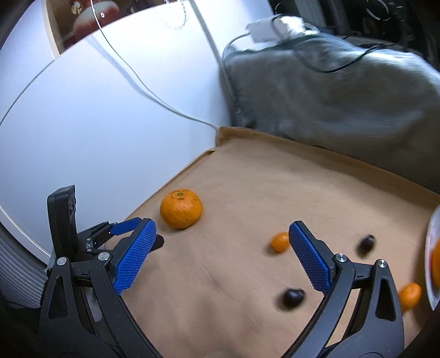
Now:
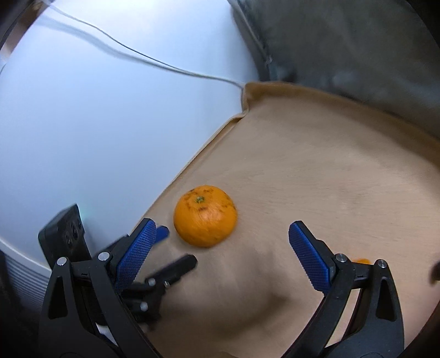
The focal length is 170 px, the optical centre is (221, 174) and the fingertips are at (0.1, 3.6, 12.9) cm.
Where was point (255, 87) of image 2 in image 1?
[226, 130]
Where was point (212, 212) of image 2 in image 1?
[187, 201]
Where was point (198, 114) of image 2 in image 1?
[184, 144]
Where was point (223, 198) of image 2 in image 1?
[194, 196]
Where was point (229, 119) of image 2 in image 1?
[205, 151]
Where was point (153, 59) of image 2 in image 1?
[158, 98]
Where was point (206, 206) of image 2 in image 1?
[183, 197]
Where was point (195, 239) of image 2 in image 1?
[173, 219]
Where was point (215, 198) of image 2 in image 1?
[189, 194]
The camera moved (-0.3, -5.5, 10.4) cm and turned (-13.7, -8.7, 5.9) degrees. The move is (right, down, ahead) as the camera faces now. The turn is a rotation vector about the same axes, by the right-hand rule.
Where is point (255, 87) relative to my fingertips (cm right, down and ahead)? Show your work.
Same point in image 1: (226, 130)
Lens distortion: too large to triangulate
Depth ≈ 24.9 cm
Right of the camera ≈ 5.6 cm
Down from the camera ≈ -14.1 cm
Offset = (right, down, depth) - fingertips = (5.6, -14.1, 24.9) - (0.1, 3.6, 12.9) = (5.5, -17.7, 12.0) cm
Is that point where the fingertips would close? no
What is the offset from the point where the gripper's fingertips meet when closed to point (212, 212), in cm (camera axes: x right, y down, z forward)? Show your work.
Same point in image 1: (187, 201)
Lens distortion: small
Corrected for the turn = (187, 201) rotated by (13.7, 8.7, -5.9) degrees = (214, 162)
Disparity in y = 162 - 212 = -50 px
Pixels from centre = 162 - 174 = -12 px
Depth = (focal length · move down - pixels from centre · move ahead) / disparity = (170 · (-5.5) - (-12) · 10.4) / (-50) = (-935 - (-124.8)) / (-50) = -810.2 / (-50) = 16.2 cm
Right of the camera = (x - centre x) · depth / focal length = (212 - 221) · 16.2 / 170 = -0.9 cm
Down from the camera = (y - centre y) · depth / focal length = (212 - 174) · 16.2 / 170 = 3.6 cm
Offset = (right, down, depth) - fingertips = (-0.9, 3.6, 16.2) - (0.1, 3.6, 12.9) = (-1.0, 0.0, 3.3) cm
Is that point where the fingertips would close? no
